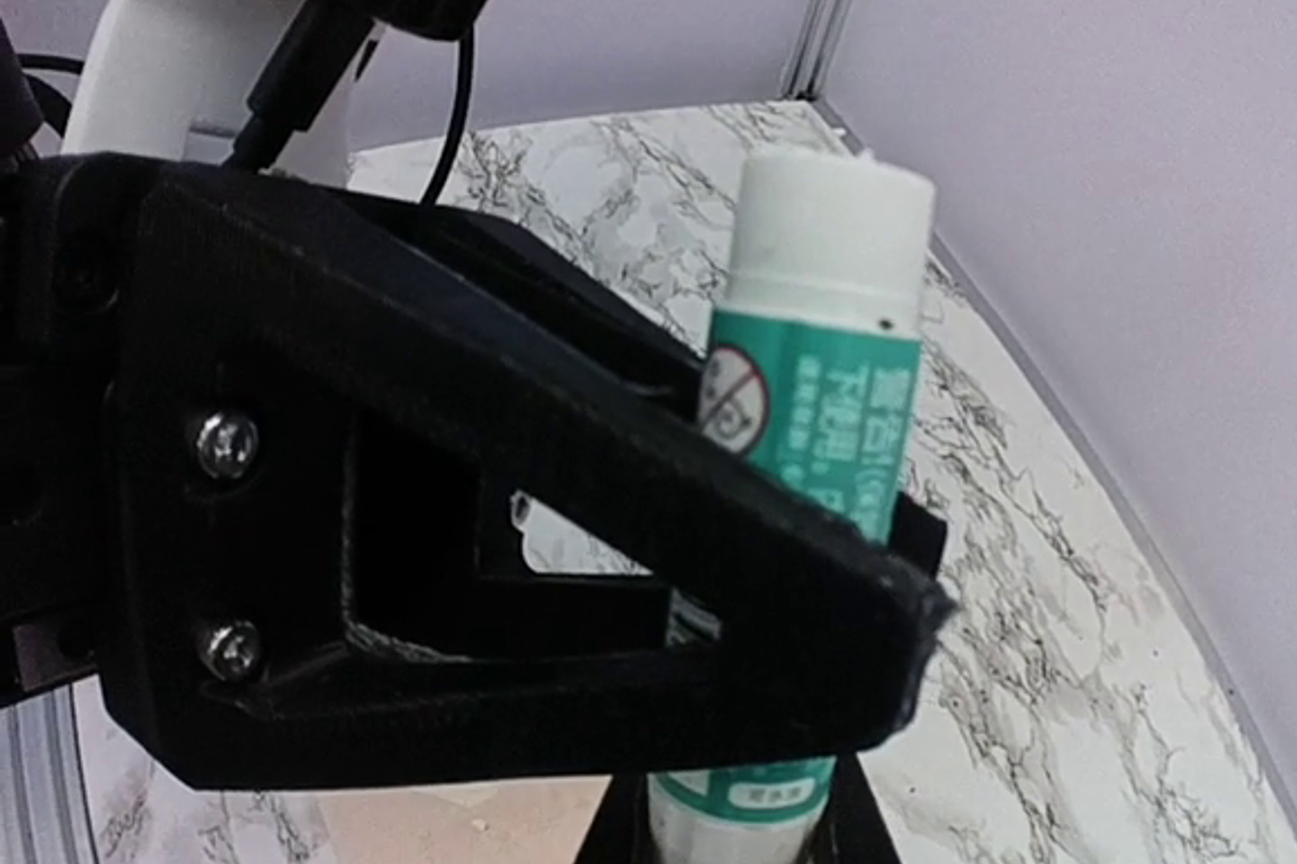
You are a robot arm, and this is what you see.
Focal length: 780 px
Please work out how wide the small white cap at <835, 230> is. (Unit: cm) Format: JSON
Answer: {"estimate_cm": 1.7}
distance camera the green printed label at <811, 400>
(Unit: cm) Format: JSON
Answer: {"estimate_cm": 6.2}
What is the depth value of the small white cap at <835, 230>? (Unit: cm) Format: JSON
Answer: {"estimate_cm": 6.1}
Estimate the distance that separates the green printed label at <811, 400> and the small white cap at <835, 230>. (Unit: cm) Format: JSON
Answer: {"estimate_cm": 1.4}
